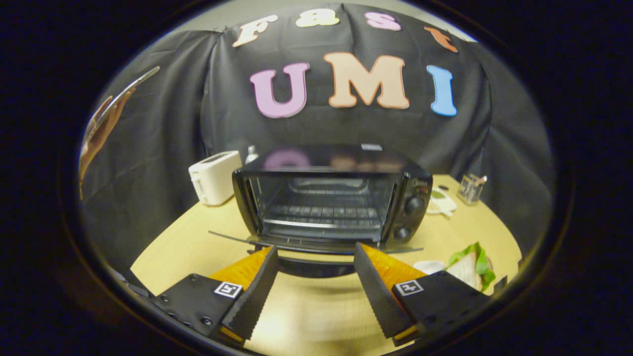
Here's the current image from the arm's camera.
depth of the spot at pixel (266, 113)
In camera coordinates, the spot at pixel (266, 113) has a depth of 26.5 in.
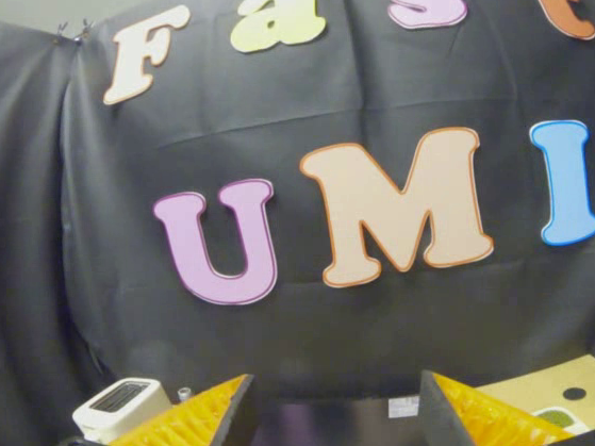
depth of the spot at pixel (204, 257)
In camera coordinates, the spot at pixel (204, 257) has a depth of 30.6 in.
